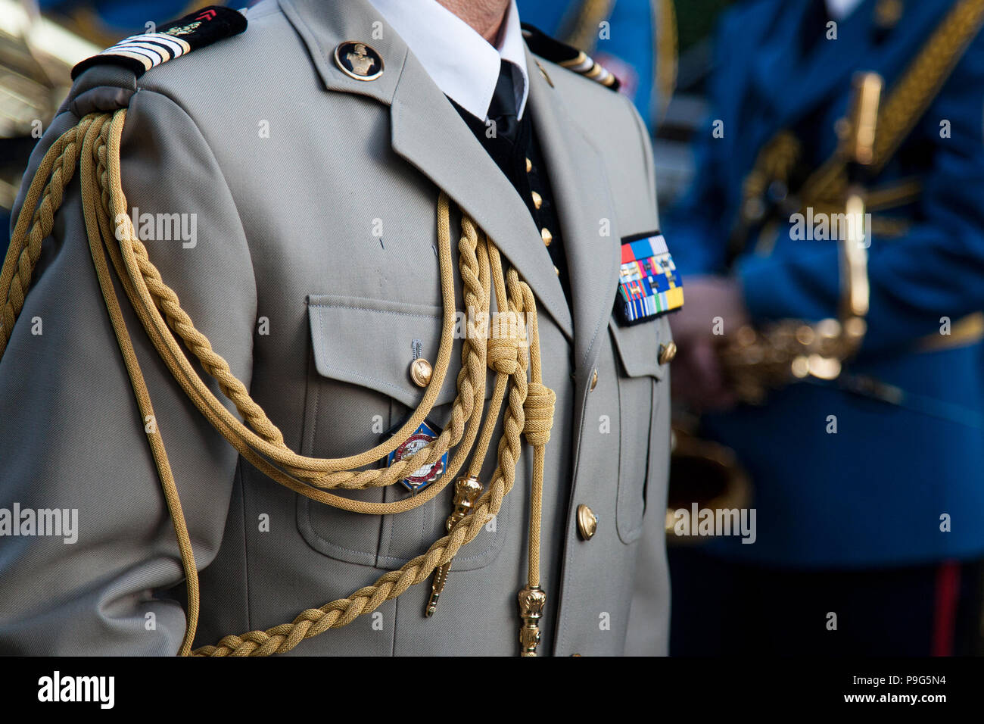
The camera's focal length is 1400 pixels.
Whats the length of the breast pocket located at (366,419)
Roughly 14.7 cm.
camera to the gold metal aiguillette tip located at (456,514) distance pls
Roughly 78.1 cm.
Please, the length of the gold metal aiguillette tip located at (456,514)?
Roughly 8.3 cm.
